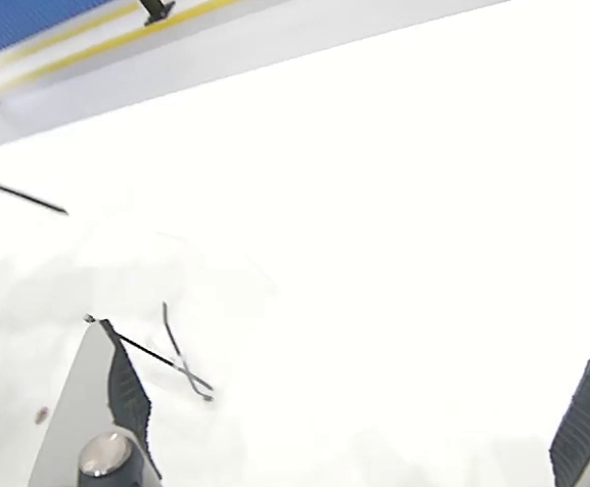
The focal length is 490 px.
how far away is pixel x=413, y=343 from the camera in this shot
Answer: 10.5 inches.
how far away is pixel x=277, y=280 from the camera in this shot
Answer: 13.6 inches.
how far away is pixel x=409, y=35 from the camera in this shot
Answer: 16.1 inches.
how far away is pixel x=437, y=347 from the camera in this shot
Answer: 10.1 inches.
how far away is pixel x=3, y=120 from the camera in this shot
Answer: 89.7 inches.
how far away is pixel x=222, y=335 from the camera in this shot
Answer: 13.6 inches.
